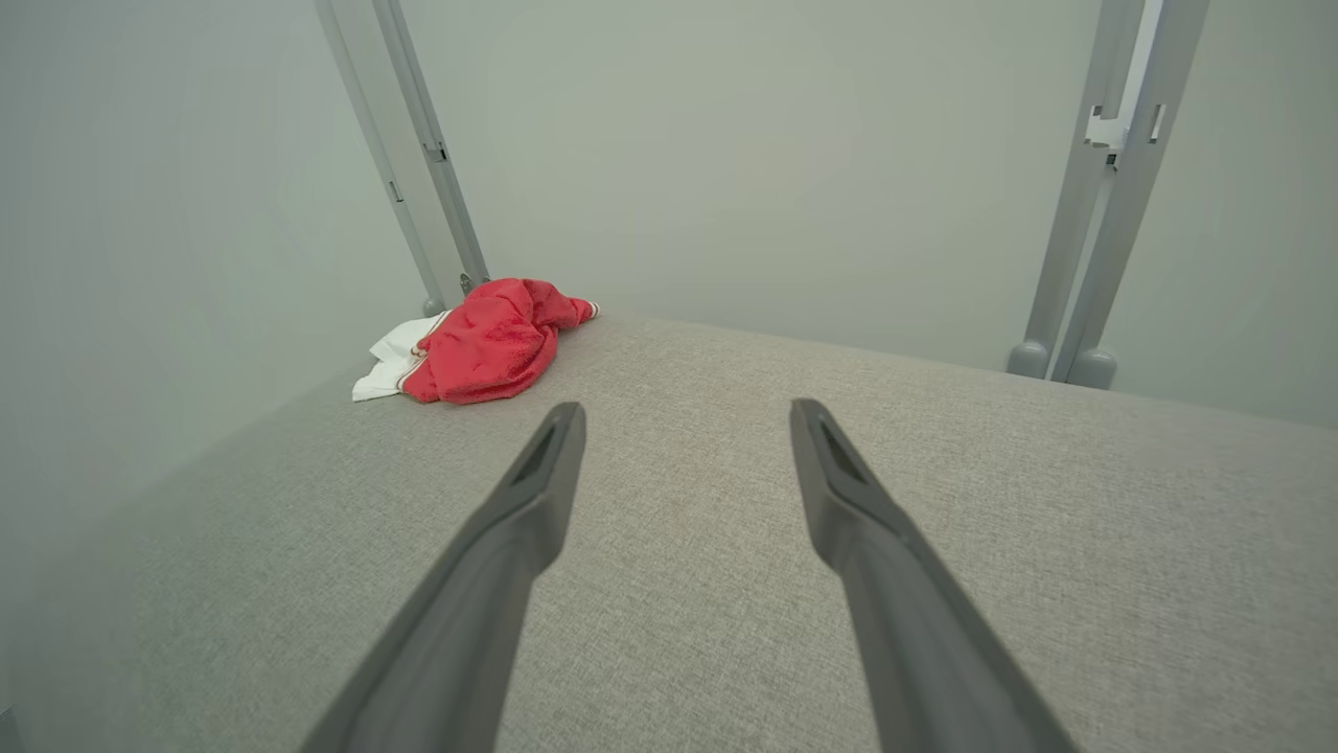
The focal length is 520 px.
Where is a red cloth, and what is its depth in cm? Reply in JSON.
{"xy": [489, 346], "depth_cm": 39.9}
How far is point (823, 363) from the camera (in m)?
0.404
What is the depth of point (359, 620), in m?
0.257
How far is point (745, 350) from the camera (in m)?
0.438
